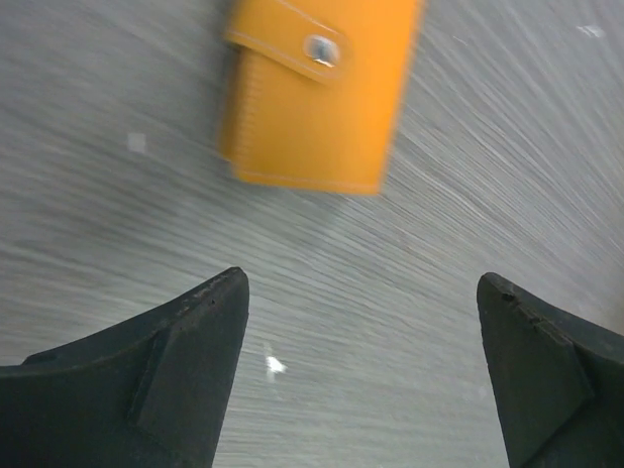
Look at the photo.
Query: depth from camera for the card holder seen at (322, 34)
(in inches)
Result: About 6.2 inches
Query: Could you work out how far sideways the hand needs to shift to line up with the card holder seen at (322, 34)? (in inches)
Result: 0.6 inches to the left
